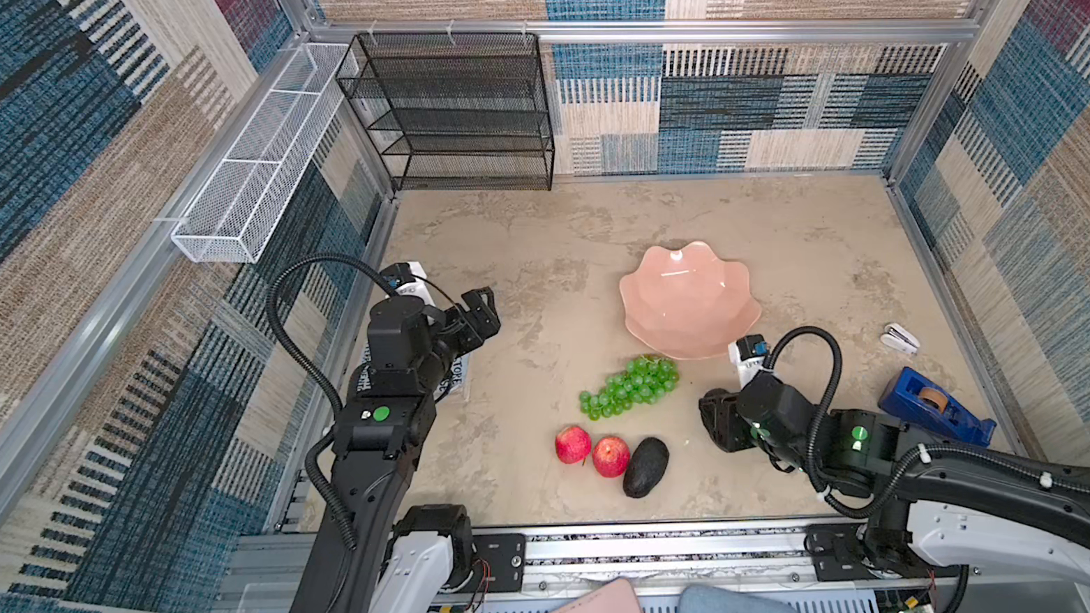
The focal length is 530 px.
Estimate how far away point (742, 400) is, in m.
0.616
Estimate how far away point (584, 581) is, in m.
0.736
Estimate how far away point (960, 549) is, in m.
0.591
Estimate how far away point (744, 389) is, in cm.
62.9
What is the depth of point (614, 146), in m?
1.201
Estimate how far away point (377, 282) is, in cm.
62.8
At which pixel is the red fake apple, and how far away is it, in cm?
(611, 455), 79.5 cm
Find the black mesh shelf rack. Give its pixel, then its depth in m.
(442, 111), 1.132 m
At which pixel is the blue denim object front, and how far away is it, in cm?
(702, 602), 69.4 cm
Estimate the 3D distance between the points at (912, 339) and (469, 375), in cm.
78.2
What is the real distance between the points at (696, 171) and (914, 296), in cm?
53.5
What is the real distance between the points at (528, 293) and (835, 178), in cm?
77.0
